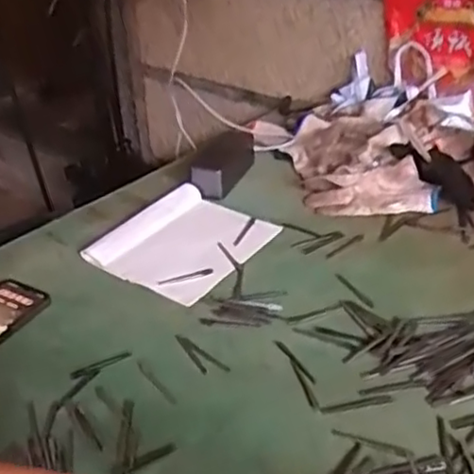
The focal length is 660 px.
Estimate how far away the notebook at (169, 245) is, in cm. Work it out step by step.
Edges: (81, 256), (282, 228)
Real size ~ 25.9 cm
Apparent size = sqrt((282 - 81)**2 + (256 - 228)**2) = 203 px
Depth = focal length * real size / apparent size = 660 * 25.9 / 203 = 84.2 cm
